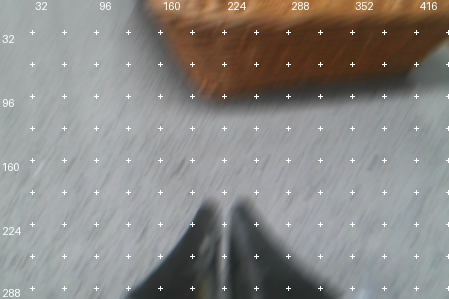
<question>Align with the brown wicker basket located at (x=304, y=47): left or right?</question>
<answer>Right.</answer>
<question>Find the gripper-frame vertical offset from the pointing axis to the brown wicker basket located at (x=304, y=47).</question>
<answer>Up 3.8 cm.</answer>
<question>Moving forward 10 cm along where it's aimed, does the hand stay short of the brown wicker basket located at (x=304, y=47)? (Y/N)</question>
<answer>Y.</answer>
